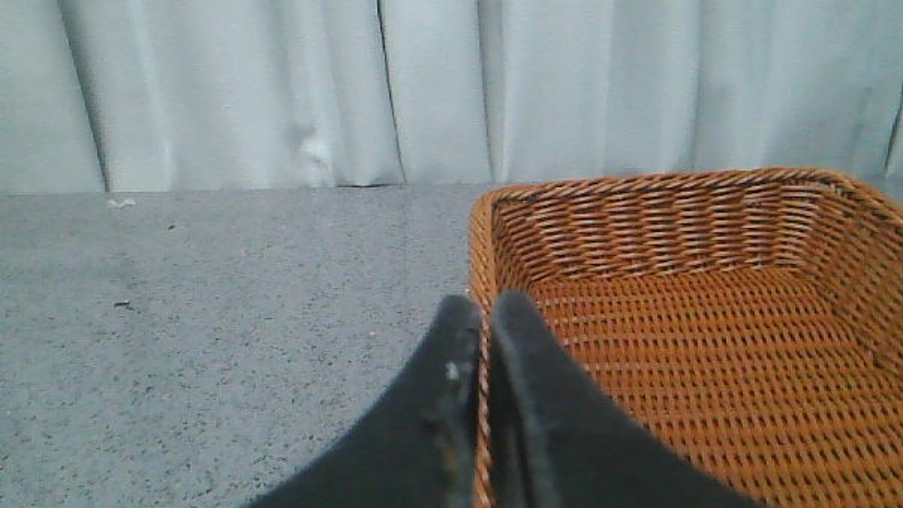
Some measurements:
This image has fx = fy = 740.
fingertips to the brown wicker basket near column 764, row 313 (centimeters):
35
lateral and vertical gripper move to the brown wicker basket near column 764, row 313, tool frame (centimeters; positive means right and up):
(17, -15)
